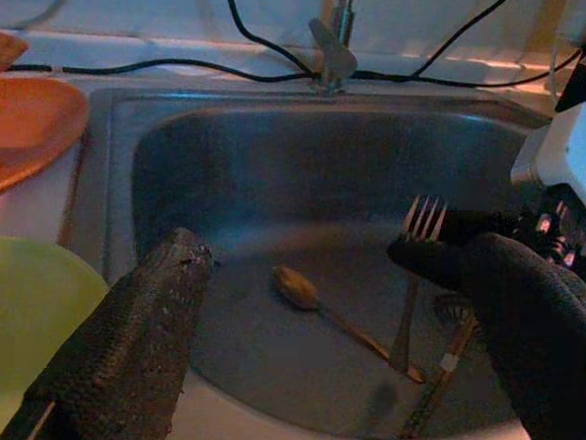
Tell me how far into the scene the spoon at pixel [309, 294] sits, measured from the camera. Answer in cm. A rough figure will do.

44 centimetres

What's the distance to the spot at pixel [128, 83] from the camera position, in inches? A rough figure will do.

17 inches

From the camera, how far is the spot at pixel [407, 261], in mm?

197 millimetres

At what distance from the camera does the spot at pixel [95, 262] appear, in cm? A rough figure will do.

20 centimetres

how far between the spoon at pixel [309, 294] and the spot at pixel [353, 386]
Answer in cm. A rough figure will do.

11 centimetres

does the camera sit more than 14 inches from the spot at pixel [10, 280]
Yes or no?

no

